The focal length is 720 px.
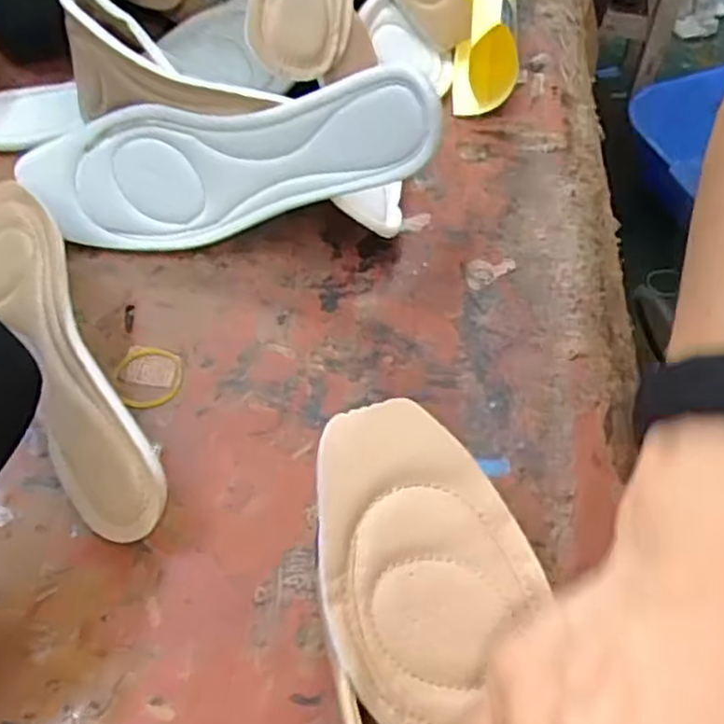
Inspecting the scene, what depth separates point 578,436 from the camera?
13.38 inches

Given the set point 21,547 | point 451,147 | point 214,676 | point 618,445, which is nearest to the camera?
point 214,676

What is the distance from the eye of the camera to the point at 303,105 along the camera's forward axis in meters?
0.365

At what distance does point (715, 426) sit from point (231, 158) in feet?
0.903

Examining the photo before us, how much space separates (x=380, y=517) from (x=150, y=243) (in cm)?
23.5

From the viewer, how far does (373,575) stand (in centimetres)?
24.4

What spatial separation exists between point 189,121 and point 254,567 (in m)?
0.234

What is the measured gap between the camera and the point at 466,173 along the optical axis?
1.463 feet

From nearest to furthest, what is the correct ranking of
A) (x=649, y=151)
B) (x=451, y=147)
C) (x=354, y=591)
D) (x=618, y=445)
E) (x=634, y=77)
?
(x=354, y=591), (x=618, y=445), (x=451, y=147), (x=649, y=151), (x=634, y=77)

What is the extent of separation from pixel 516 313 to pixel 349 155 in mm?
120

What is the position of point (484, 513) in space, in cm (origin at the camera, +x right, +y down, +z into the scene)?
(4.4, 5.5, 25.8)

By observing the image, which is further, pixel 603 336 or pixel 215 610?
pixel 603 336

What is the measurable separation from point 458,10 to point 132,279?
0.987 ft

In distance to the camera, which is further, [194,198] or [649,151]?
[649,151]

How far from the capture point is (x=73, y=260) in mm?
404

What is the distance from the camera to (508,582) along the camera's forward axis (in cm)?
25.3

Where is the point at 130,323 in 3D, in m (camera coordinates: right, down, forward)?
(-0.122, -0.020, 0.377)

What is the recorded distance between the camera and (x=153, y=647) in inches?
11.25

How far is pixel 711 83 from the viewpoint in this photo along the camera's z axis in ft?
4.251

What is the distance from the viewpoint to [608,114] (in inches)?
67.07

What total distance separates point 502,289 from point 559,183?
0.092 meters

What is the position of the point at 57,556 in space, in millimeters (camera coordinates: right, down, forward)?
(-129, 82, 304)

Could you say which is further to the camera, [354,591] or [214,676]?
[214,676]
